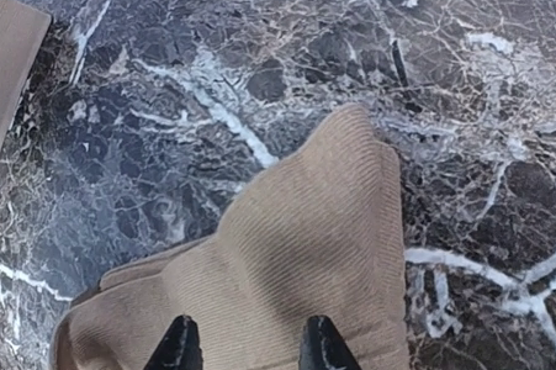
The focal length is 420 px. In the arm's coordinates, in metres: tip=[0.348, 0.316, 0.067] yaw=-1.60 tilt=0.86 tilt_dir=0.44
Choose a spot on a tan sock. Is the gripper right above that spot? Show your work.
Tan sock: at (306, 246)
Spot straight below the gripper: (309, 294)
Offset right in the picture ≈ -0.001 m
Offset up in the picture ≈ 0.014 m
Picture right, in the arm's axes = (cos(yaw), sin(yaw)) = (cos(-1.60), sin(-1.60)) = (-0.029, -1.000)
Picture up, in the arm's axes = (-sin(yaw), cos(yaw)) = (1.000, -0.029)
Move = offset right * picture right + offset up * picture up = -0.001 * (-0.029, -1.000) + 0.014 * (1.000, -0.029) = (0.014, 0.001) m
New position = tip + move = (0.348, 0.316) + (0.014, 0.001) = (0.362, 0.317) m
Distance to move = sqrt(0.014^2 + 0.001^2) = 0.014 m
Lined up (within 0.02 m)? 0.014 < 0.02, so yes
